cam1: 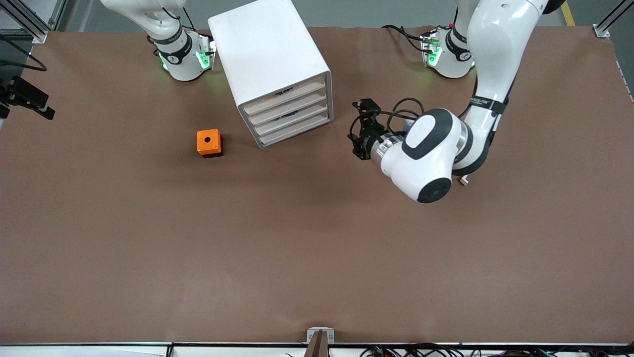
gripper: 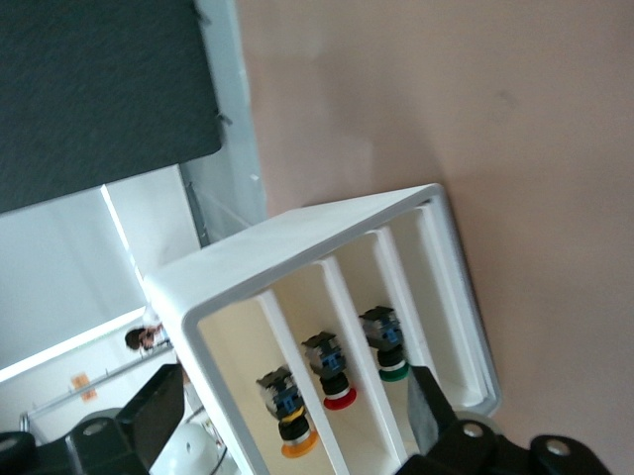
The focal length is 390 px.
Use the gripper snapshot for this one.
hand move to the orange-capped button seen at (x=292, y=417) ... 1.6 cm left, then 12.0 cm down, then 18.5 cm forward
